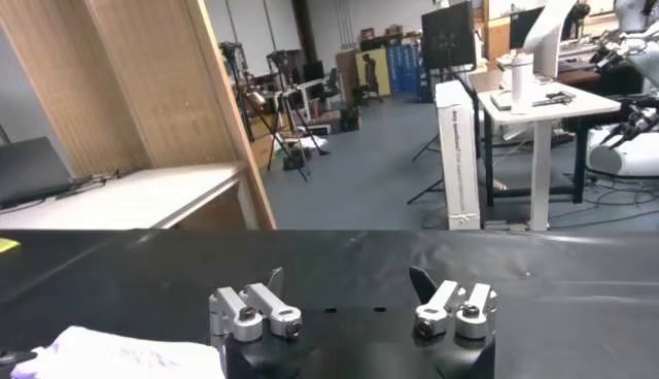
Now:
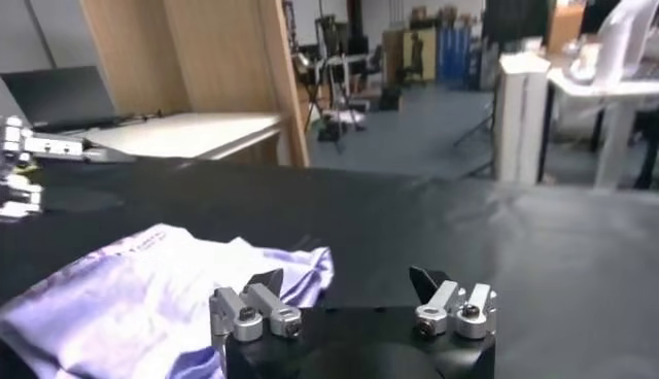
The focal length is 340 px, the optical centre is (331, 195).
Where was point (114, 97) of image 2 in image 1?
[69, 161]
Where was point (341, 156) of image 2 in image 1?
[307, 183]
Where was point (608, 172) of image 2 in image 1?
[538, 187]
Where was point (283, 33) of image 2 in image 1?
[229, 93]
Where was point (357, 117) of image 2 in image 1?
[319, 142]
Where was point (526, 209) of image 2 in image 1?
[441, 260]
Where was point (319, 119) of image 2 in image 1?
[282, 149]
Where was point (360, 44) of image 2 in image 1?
[315, 69]
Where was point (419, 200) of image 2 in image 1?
[355, 259]
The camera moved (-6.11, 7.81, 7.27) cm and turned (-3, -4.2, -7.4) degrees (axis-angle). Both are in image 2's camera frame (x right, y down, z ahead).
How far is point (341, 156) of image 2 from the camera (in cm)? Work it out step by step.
In image 1: (307, 183)
Lens distortion: small
With the camera's turn undone = (307, 183) rotated by (3, 4.2, 7.4) degrees = (335, 164)
Shift in y = 164 − 156 = 8 px, too small to triangulate
Estimated depth ≈ 339.9 cm
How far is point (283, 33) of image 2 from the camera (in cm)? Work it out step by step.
In image 1: (229, 93)
Lens distortion: small
With the camera's turn undone = (229, 93) rotated by (3, 4.2, 7.4) degrees = (269, 65)
Shift in y = 65 − 33 = 32 px
Pixels from centre = 65 − 195 = -130 px
Depth = (focal length × move down − pixels from centre × move ahead) / shift = (340 × 7.81 − (-130) × 7.27) / 32 = (2655.4 − (-945.1)) / 32 = 3600.5 / 32 = 112.5 cm
